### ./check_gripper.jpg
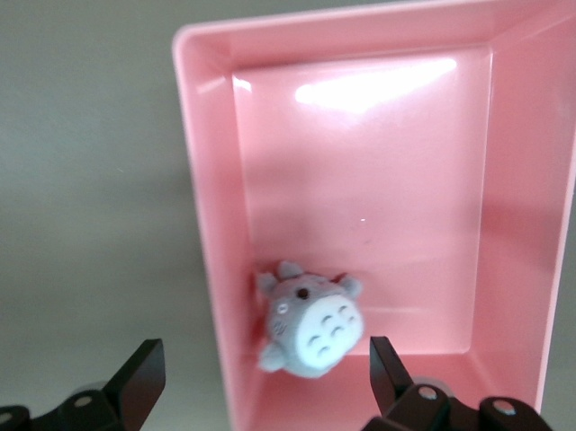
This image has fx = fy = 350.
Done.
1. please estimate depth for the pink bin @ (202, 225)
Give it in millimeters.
about 242 mm
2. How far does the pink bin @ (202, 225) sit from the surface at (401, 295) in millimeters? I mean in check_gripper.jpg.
about 217 mm
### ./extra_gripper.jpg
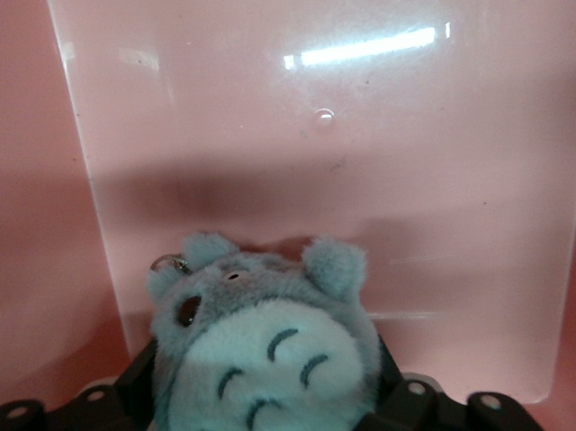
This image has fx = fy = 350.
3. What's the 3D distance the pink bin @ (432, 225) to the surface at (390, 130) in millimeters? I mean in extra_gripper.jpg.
about 46 mm
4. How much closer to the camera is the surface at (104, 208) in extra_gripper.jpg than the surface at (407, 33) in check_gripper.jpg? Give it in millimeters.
77 mm
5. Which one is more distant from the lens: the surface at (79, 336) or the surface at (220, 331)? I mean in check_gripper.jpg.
the surface at (79, 336)
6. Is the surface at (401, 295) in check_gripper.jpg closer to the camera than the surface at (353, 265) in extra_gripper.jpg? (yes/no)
no
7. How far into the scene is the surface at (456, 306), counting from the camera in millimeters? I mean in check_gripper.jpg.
about 347 mm
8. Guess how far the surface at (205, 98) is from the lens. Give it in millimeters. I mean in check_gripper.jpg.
about 252 mm
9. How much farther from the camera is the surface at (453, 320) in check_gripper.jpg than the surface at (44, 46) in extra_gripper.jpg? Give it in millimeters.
213 mm
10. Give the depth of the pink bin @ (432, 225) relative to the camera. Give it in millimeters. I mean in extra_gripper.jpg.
about 156 mm
